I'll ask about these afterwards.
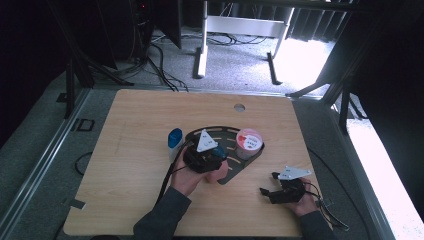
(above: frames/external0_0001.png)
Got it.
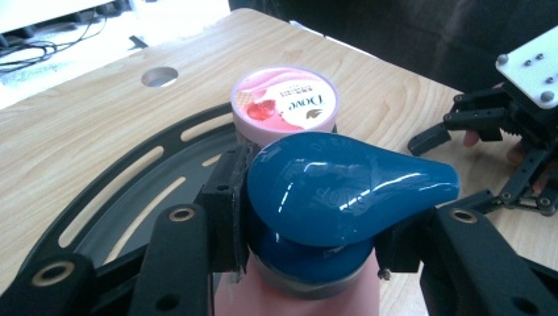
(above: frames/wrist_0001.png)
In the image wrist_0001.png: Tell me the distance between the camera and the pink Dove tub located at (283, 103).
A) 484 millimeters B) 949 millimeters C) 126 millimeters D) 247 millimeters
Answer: D
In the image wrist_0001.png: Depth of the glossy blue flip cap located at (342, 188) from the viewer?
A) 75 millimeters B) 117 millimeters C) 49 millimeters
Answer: A
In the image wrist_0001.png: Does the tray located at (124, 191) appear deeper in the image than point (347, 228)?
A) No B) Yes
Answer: B
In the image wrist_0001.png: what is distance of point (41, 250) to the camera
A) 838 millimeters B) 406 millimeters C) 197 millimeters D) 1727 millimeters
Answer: C
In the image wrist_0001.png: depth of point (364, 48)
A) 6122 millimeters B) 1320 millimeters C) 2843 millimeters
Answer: B
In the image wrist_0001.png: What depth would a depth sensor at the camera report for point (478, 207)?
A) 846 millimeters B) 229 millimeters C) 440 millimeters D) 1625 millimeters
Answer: B
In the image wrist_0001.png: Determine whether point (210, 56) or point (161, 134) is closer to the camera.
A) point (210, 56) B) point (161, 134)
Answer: B
